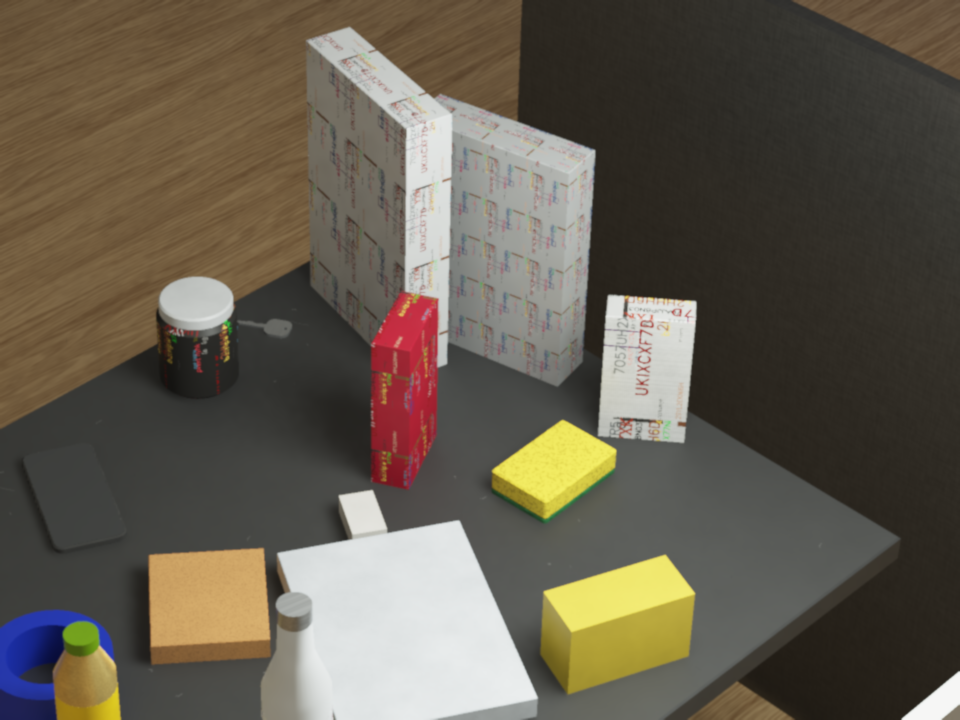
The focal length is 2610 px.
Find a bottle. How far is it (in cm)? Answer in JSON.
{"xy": [296, 667], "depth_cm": 216.3}
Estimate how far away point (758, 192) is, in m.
2.866
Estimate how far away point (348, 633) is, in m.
2.413
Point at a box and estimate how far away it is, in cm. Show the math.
Pixel: (404, 389)
Endpoints: (402, 488), (405, 292)
Size in the image = √((405 - 402)² + (488 - 292)²) = 196 px
Real size ≈ 19.8 cm
Depth = focal length · real size / size in the image = 2610 · 19.8 / 196 = 263.7 cm
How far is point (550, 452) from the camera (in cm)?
261.8
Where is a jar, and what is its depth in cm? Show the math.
Pixel: (197, 338)
Endpoints: (194, 277), (200, 398)
Size in the image = √((200 - 194)² + (398 - 277)²) = 121 px
Real size ≈ 12.5 cm
Depth = focal length · real size / size in the image = 2610 · 12.5 / 121 = 269.6 cm
